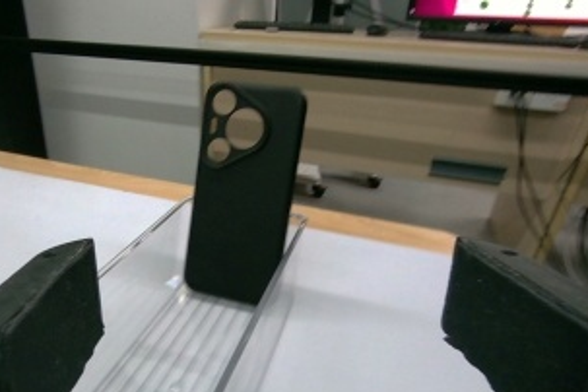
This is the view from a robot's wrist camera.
depth from camera for the phone case
In centimetres, please. If it isn't there, say null.
Answer: 31.3
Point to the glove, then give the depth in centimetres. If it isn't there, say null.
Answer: null
Where in the image do you see the tray, and how far from the camera (in centimetres)? If it isn't there, say null.
Answer: x=196, y=358, 27.9 cm
